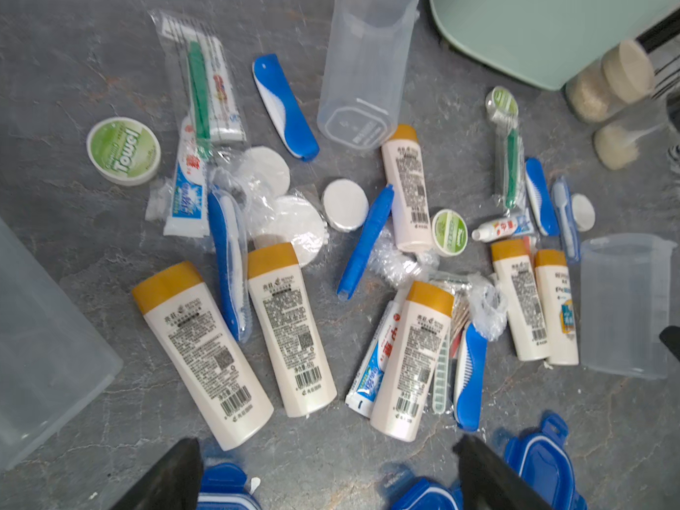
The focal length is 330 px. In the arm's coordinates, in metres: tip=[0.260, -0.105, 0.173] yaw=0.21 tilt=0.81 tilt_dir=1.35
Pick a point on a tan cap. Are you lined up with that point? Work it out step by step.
Tan cap: pixel (168, 283)
Going straight down, the gripper lands at: (243, 396)
Gap right in the picture ≈ -0.053 m
Gap up in the picture ≈ 0.069 m
Picture right, in the arm's axes = (cos(yaw), sin(yaw)) = (cos(0.21), sin(0.21)) = (0.978, 0.208)
Picture up, in the arm's axes = (-sin(yaw), cos(yaw)) = (-0.208, 0.978)
Move = gap right × picture right + gap up × picture up = -0.053 × (0.978, 0.208) + 0.069 × (-0.208, 0.978) = (-0.066, 0.056) m
Goal = tip + move = (0.260, -0.105) + (-0.066, 0.056) = (0.194, -0.049) m
Length of the move = √((-0.066)² + 0.056²) = 0.087 m
Lined up (within 0.02 m)? 0.087 ≥ 0.02, so no
